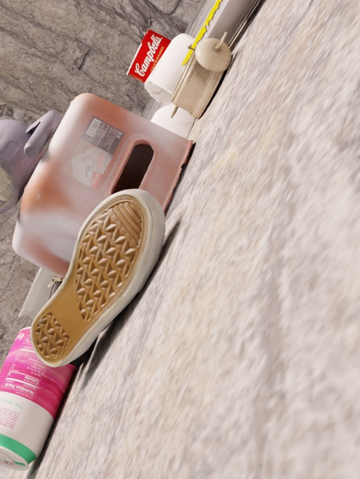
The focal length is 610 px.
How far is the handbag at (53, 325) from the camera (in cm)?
76.8
